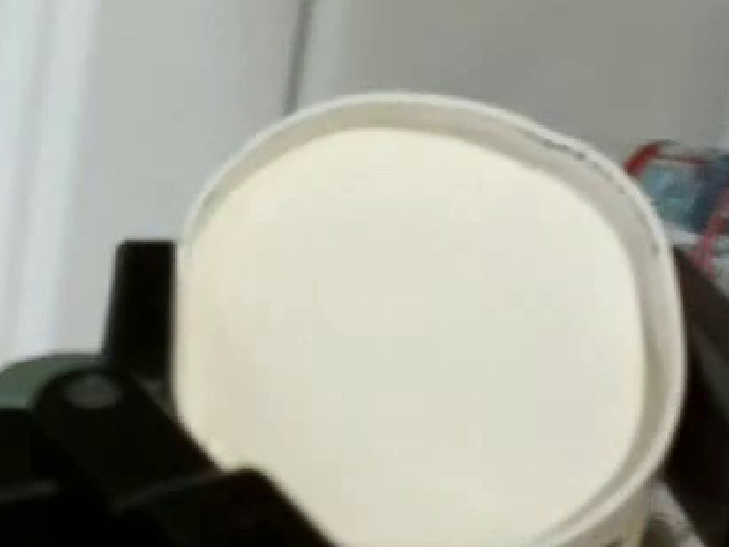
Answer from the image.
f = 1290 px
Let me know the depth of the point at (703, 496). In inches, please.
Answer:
Approximately 5.9 in
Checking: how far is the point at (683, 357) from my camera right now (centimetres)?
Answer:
Approximately 15.3 cm
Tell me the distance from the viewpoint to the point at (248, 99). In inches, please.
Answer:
Approximately 18.0 in
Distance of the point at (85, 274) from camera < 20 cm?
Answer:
No
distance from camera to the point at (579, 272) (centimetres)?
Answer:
Approximately 16.5 cm
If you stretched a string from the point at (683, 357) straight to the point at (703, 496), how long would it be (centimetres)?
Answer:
Approximately 1.5 cm
